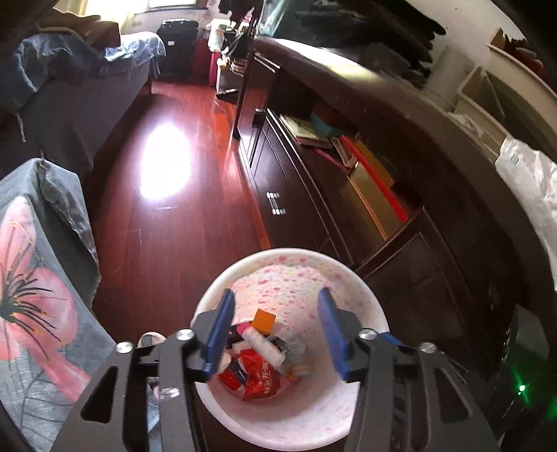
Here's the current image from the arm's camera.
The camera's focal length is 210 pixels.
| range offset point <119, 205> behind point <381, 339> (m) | 0.601 |
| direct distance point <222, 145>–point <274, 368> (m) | 1.094 |
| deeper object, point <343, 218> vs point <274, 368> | point <343, 218> |
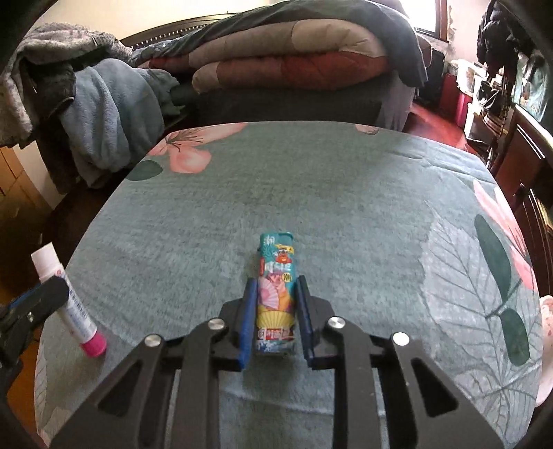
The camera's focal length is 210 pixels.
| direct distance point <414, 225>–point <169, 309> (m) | 0.199 |
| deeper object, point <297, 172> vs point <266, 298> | point <297, 172> |
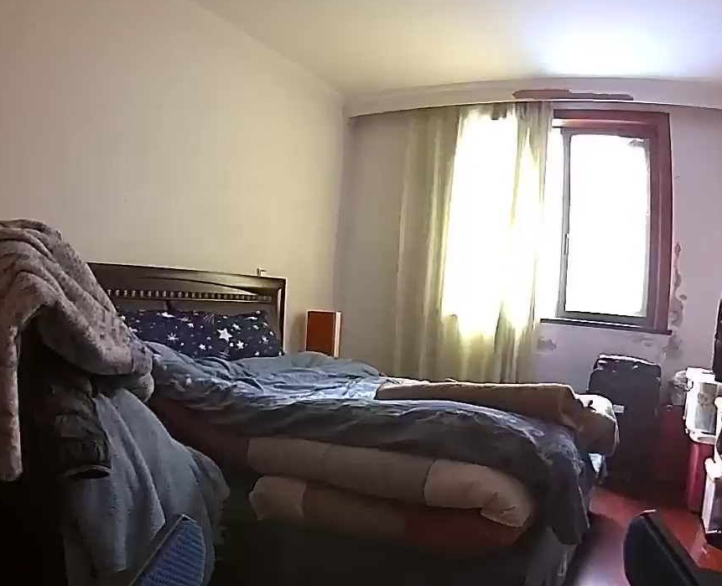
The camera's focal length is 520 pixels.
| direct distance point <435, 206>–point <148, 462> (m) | 3.118 |
